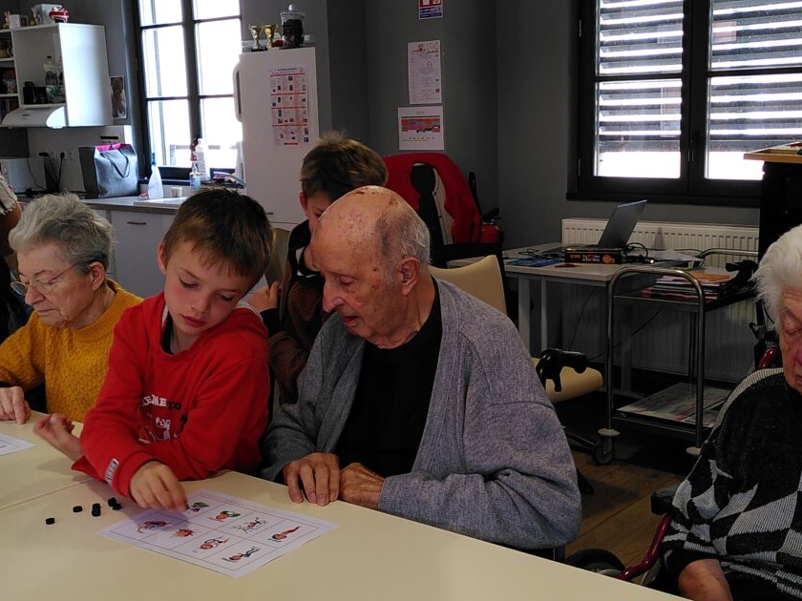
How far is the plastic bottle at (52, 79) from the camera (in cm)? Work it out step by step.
Opposite edges: (51, 55), (55, 102)
Physical span: about 36.2 cm
Apparent span = sqrt((55 - 51)^2 + (102 - 55)^2) = 47 px
Focal length: about 930 px
Depth = focal length * physical span / apparent span = 930 * 36.2 / 47 = 716.3 cm
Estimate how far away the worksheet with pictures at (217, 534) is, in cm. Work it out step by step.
Opposite edges: (101, 532), (333, 525)
Physical span: about 37.7 cm
Apparent span = sqrt((333 - 101)^2 + (532 - 525)^2) = 232 px
Depth = focal length * physical span / apparent span = 930 * 37.7 / 232 = 151.1 cm
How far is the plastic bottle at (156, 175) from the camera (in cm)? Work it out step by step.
Opposite edges: (151, 157), (151, 199)
Physical span: about 31.4 cm
Apparent span = 199 - 157 = 42 px
Depth = focal length * physical span / apparent span = 930 * 31.4 / 42 = 695.3 cm
